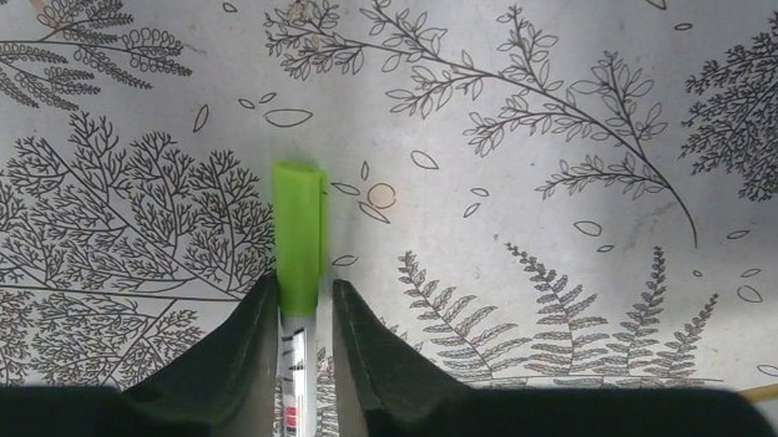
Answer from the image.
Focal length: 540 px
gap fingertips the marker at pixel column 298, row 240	1.7 cm
